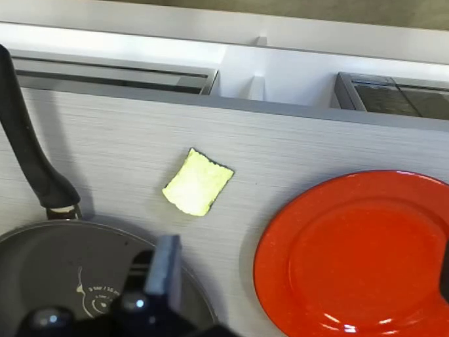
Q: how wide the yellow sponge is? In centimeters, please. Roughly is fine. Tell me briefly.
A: Somewhere near 5 cm.
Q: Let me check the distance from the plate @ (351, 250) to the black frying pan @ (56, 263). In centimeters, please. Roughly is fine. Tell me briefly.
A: Looks like 36 cm.
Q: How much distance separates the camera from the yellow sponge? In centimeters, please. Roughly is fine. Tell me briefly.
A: Looks like 52 cm.
